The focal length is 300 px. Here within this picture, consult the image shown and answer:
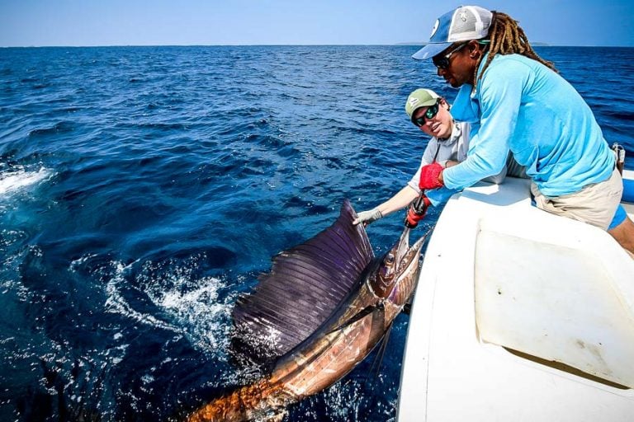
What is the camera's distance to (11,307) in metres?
2.65

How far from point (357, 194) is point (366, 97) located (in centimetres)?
824

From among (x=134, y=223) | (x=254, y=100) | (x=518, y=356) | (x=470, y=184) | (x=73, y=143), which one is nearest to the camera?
(x=518, y=356)

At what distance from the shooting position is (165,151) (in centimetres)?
621

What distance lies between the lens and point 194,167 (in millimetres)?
5430

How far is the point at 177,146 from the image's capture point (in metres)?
6.47

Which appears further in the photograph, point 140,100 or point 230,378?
point 140,100

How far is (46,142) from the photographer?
266 inches

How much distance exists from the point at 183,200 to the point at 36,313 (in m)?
2.17

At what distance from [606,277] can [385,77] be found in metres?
17.6

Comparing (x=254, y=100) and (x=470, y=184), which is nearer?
(x=470, y=184)

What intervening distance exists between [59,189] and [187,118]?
489cm

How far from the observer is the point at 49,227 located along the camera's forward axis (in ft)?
12.2

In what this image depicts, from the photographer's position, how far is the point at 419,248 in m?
1.94

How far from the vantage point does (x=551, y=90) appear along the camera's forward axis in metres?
1.47

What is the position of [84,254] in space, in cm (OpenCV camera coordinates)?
(-251, 47, 327)

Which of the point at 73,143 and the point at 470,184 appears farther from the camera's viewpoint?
the point at 73,143

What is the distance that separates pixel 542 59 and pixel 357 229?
58.9 inches

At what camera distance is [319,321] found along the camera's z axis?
6.95ft

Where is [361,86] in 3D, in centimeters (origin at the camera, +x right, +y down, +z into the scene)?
(210, -585, 1416)

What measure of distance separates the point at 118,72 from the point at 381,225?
25254 mm

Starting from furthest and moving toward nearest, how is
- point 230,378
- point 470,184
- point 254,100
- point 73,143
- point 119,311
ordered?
point 254,100
point 73,143
point 119,311
point 230,378
point 470,184

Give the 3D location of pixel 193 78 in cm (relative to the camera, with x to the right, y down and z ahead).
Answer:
(-711, -763, 1744)
